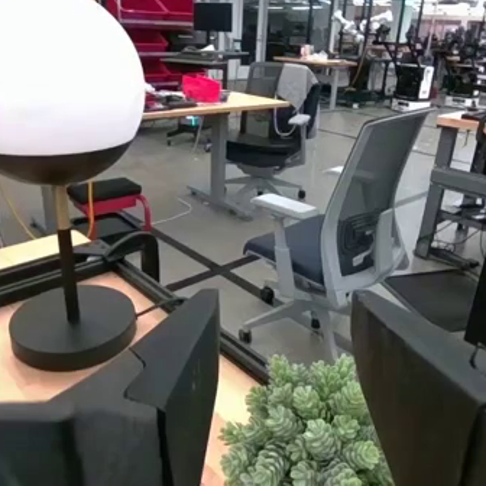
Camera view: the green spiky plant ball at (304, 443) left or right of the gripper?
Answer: right
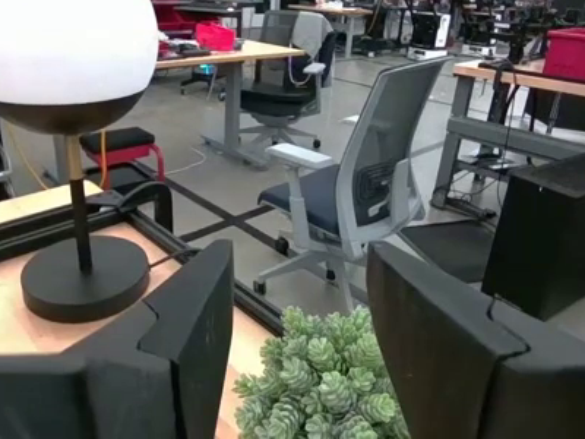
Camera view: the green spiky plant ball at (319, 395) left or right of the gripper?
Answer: right
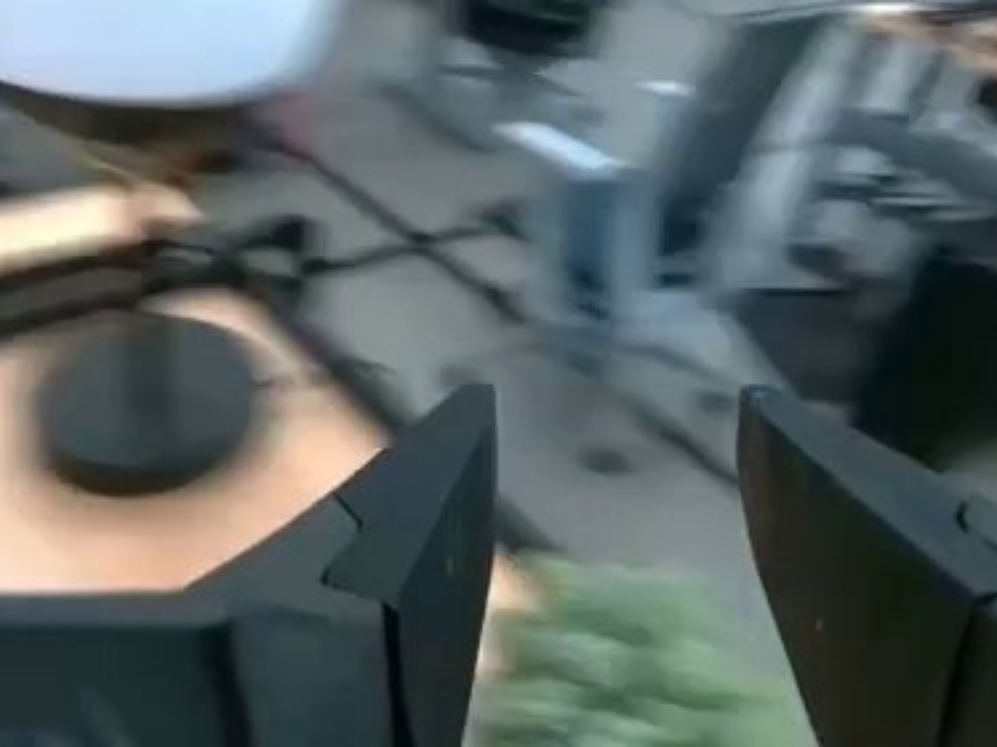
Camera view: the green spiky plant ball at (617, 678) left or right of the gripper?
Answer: right
